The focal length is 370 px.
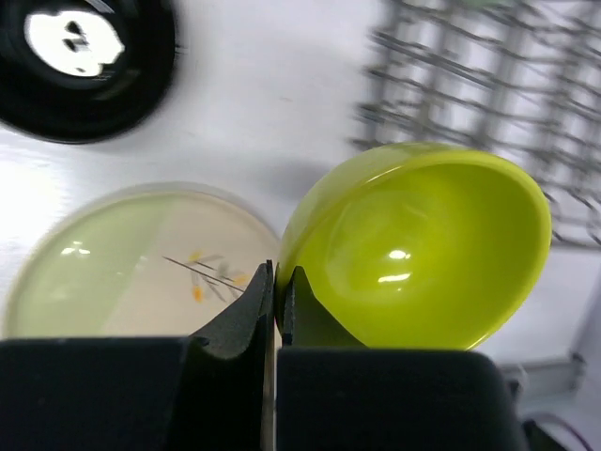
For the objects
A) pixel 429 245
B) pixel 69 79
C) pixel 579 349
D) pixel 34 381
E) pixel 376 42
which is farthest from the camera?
pixel 579 349

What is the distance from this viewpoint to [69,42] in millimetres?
214

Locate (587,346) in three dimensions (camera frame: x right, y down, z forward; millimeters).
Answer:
(511, 210, 645)

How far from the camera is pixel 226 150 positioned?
0.279 m

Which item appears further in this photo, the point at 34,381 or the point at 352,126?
the point at 352,126

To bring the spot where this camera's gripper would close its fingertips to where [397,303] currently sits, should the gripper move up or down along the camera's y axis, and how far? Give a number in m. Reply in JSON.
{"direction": "down", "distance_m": 0.021}

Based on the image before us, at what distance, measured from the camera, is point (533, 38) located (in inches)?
14.78

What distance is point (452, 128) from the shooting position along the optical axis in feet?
1.191

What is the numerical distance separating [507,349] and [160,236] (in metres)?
0.515

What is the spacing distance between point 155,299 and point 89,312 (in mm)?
46

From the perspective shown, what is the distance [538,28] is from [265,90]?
306 millimetres

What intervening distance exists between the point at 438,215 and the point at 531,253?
0.041 metres

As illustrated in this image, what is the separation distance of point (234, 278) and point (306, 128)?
0.137 meters

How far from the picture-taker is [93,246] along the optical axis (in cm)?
25.3

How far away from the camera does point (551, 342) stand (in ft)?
1.914

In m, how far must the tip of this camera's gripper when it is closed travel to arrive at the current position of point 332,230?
0.033

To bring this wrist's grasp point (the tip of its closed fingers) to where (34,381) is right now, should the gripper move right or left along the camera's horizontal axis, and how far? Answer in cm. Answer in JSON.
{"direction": "left", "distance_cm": 1.7}

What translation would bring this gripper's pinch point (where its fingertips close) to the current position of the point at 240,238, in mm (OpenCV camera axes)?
(-41, -9, 150)

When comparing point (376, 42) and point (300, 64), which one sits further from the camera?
point (376, 42)

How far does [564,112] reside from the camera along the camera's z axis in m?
0.427

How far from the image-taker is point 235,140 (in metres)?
0.279

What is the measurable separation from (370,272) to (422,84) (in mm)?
226

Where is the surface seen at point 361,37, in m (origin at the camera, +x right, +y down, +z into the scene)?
(0.050, -0.155, 0.296)

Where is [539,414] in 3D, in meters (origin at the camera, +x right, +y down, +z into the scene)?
(0.419, 0.325, 0.633)

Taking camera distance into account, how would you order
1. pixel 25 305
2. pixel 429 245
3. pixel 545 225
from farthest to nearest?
pixel 25 305 > pixel 429 245 > pixel 545 225

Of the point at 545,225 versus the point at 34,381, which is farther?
the point at 545,225

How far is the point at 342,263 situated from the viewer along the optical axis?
0.588 ft
